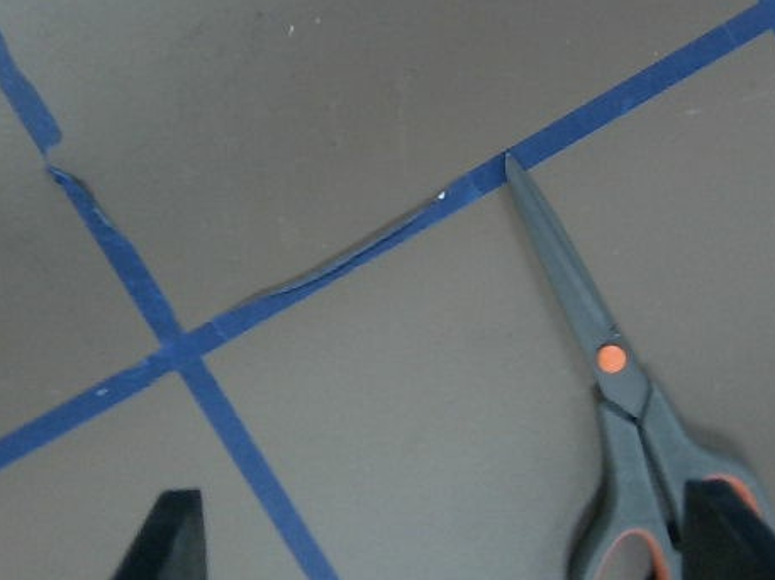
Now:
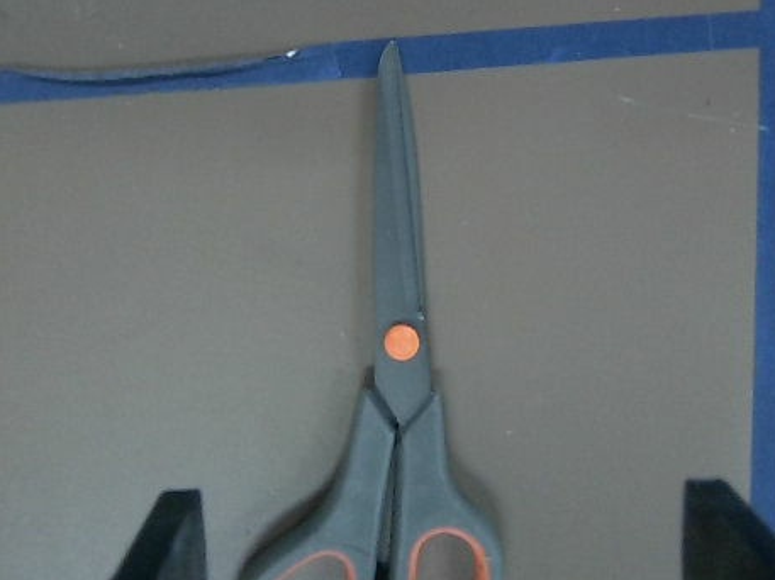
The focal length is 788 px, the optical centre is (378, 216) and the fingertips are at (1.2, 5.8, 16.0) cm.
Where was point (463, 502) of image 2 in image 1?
[709, 452]
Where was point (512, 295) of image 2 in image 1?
[675, 288]
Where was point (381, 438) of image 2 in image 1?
[627, 433]
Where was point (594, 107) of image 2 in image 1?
[671, 128]
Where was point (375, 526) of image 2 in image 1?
[652, 498]
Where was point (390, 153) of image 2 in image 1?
[541, 230]
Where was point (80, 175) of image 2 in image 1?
[334, 345]
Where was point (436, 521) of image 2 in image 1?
[696, 475]
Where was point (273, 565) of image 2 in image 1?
[591, 559]
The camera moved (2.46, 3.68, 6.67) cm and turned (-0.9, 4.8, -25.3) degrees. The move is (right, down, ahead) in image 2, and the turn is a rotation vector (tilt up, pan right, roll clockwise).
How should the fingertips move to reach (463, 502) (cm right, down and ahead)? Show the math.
In image 1: (709, 452)
Lens distortion: small
Corrected for the turn = (709, 452) rotated by (0.9, -4.8, 25.3) degrees = (510, 534)
Parallax in x = 510 − 463 = 47 px
Pixels from centre = 510 − 378 = 132 px
Depth = (focal length × move right − pixels from centre × move ahead) / parallax = (788 × 2.46 − 132 × 6.67) / 47 = (1938.48 − 880.44) / 47 = 1058.04 / 47 = 22.5 cm
Right of the camera = (x − centre x) × depth / focal length = (463 − 378) × 22.5 / 788 = 2.4 cm
Down from the camera = (y − centre y) × depth / focal length = (502 − 216) × 22.5 / 788 = 8.2 cm
From the fingertips = (right, down, depth) − fingertips = (2.4, 8.2, 22.5) − (1.2, 5.8, 16.0) = (1.2, 2.4, 6.5) cm
Would the fingertips close on that exact spot? no
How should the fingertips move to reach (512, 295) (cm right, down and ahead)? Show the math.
In image 1: (675, 288)
Lens distortion: small
Corrected for the turn = (675, 288) rotated by (0.9, -4.8, 25.3) degrees = (549, 377)
Parallax in y = 377 − 295 = 82 px
Pixels from centre = 377 − 216 = 161 px
Depth = (focal length × move down − pixels from centre × move ahead) / parallax = (788 × 3.68 − 161 × 6.67) / 82 = (2899.84 − 1073.87) / 82 = 1825.97 / 82 = 22.3 cm
Right of the camera = (x − centre x) × depth / focal length = (512 − 378) × 22.3 / 788 = 3.8 cm
Down from the camera = (y − centre y) × depth / focal length = (295 − 216) × 22.3 / 788 = 2.2 cm
From the fingertips = (right, down, depth) − fingertips = (3.8, 2.2, 22.3) − (1.2, 5.8, 16.0) = (2.6, -3.6, 6.3) cm
Would the fingertips close on that exact spot? no
